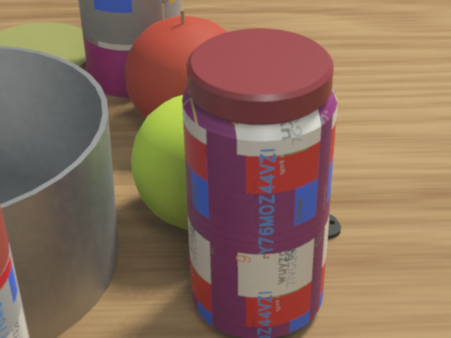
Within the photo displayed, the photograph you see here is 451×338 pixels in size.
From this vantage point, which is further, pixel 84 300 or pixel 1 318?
pixel 84 300

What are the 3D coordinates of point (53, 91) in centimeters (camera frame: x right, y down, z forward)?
(-10.3, -4.6, 50.4)

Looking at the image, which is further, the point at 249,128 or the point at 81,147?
the point at 81,147

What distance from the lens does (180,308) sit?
1.501ft

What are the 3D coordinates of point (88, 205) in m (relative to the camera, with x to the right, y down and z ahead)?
(-0.068, 0.018, 0.423)

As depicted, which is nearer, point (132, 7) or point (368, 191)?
point (368, 191)

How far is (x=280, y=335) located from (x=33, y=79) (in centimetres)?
21.3

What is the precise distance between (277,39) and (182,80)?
0.16 m

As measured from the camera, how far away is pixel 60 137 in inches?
20.55

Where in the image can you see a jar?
(258, 179)

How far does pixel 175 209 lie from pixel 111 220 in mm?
36

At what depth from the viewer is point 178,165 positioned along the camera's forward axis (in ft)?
1.51

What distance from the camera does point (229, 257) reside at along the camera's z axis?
0.40 metres

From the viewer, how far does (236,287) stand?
412mm

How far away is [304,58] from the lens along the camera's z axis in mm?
377

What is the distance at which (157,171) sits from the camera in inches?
18.39

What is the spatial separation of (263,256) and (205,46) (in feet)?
0.33

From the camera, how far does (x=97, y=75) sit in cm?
63.7
